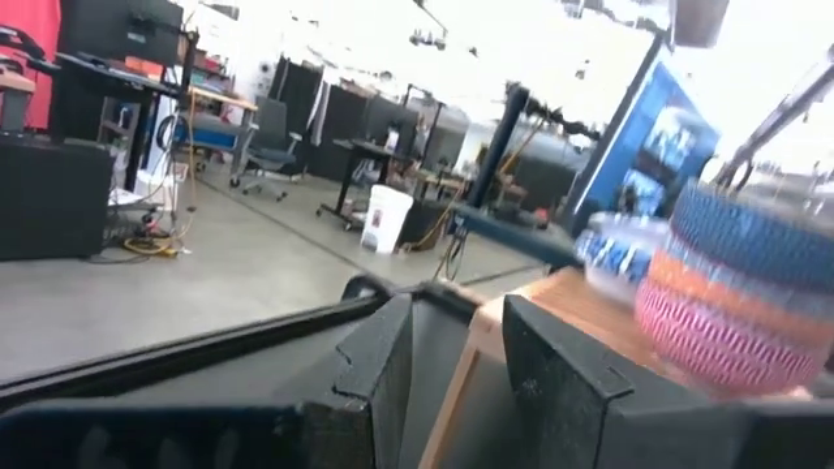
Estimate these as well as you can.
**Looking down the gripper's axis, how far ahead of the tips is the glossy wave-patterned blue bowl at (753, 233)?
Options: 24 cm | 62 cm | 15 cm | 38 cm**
15 cm

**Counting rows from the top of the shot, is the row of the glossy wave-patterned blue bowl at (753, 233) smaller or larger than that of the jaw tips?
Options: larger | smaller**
smaller

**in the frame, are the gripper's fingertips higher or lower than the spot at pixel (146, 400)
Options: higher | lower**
higher

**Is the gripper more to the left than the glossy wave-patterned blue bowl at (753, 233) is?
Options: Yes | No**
Yes

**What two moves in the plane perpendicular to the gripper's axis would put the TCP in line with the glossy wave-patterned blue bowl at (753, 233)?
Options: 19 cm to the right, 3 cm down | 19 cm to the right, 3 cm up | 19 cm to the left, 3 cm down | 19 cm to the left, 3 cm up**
19 cm to the right, 3 cm down

